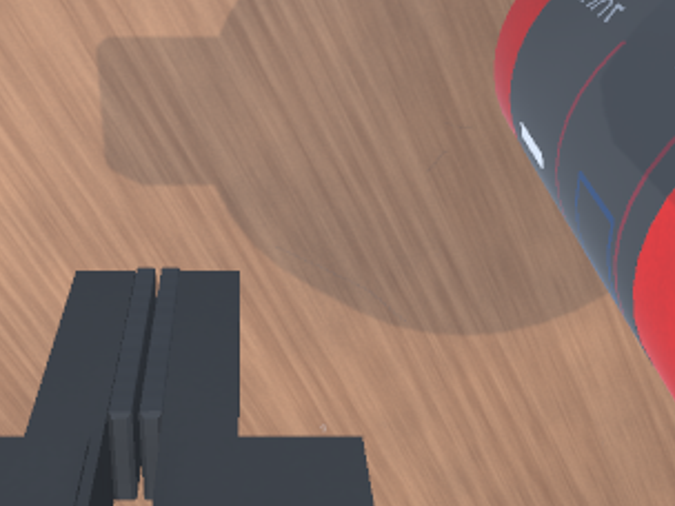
Q: Compute the depth of pixel x=569, y=416 in camera coordinates.
A: 26.7 cm
Q: Out of pixel x=667, y=438 and pixel x=49, y=280, which is closer in?
A: pixel x=49, y=280
Q: If I'm looking through this camera, how far away is pixel x=531, y=376?
A: 25.9 cm
Q: Who's closer to the camera, pixel x=223, y=21 or pixel x=616, y=362?
A: pixel x=223, y=21
